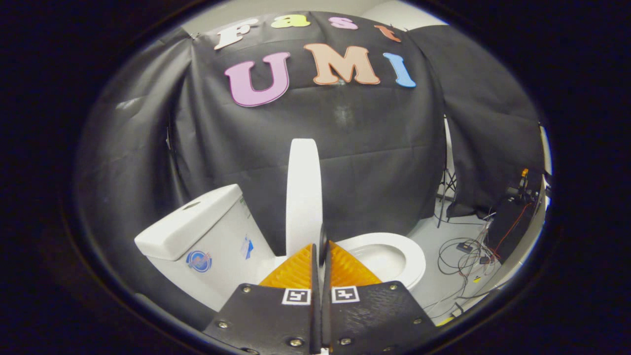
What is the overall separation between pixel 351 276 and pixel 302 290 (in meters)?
0.035

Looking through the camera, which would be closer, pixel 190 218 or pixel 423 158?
pixel 190 218

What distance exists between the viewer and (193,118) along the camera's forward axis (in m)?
0.517

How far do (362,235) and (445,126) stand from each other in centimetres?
106.6

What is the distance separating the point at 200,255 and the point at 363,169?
720 millimetres

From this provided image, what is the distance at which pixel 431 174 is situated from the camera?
2.690 feet

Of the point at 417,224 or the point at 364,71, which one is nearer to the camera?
the point at 364,71

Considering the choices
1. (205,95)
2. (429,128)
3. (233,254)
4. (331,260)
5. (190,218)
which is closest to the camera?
(331,260)

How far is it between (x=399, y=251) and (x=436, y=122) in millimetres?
868

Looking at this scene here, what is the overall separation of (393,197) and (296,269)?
817mm

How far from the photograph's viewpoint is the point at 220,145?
641mm

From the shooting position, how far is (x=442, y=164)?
856 millimetres

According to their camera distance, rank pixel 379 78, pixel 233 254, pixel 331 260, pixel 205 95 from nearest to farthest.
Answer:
pixel 331 260 < pixel 233 254 < pixel 205 95 < pixel 379 78

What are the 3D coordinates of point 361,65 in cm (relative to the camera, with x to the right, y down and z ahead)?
(21.6, -69.5, 58.5)

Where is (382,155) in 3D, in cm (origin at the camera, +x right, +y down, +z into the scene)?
(30.8, -16.1, 73.2)

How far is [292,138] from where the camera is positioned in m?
0.678

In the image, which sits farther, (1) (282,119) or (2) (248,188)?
(2) (248,188)

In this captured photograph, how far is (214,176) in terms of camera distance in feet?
2.207

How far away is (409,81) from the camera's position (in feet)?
2.109

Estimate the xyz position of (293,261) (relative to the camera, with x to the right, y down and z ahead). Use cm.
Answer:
(-2.0, 6.7, 10.9)

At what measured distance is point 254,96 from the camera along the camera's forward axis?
599 mm

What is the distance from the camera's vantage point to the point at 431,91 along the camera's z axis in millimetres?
656

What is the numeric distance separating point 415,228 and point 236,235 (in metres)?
1.180
